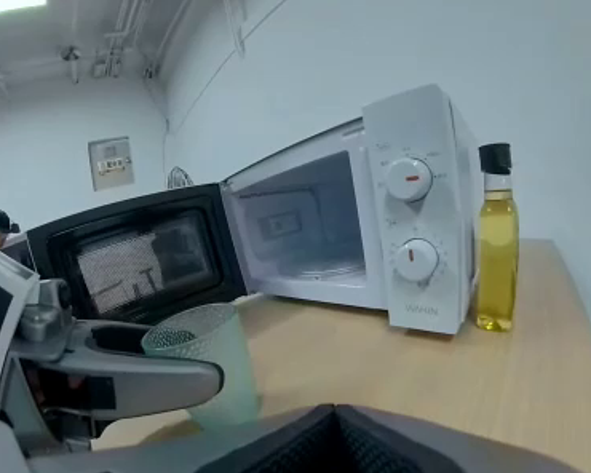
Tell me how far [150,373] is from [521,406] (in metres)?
0.252

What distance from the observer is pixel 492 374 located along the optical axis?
5.60 inches

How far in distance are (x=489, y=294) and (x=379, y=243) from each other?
0.454ft

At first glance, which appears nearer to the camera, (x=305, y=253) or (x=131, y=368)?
(x=131, y=368)

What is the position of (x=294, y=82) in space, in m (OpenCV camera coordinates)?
(-0.025, -0.779, 1.164)

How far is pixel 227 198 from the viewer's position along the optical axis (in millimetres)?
483

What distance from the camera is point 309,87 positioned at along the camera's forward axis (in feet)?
3.613

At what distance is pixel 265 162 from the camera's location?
1.266 feet

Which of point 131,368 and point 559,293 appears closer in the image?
point 131,368

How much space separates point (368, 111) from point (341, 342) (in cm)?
25.4

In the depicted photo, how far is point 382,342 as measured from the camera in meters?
0.242

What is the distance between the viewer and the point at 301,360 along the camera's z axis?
0.818 ft

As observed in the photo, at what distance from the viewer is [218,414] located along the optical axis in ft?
0.495

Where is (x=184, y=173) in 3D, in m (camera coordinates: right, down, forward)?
(-0.709, -0.411, 1.536)

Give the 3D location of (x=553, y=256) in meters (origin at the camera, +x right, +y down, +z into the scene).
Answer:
(0.567, 0.018, 0.355)

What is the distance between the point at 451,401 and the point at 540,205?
2.468ft

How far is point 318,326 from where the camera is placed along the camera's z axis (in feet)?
1.041

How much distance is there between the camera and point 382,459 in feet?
0.172

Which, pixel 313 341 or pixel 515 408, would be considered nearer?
pixel 515 408

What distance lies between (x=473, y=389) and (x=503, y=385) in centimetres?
2.7

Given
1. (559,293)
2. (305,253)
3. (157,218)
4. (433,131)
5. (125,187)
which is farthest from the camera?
(125,187)

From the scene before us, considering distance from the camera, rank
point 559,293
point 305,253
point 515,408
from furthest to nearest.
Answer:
point 305,253, point 559,293, point 515,408

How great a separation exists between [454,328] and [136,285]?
0.481 metres
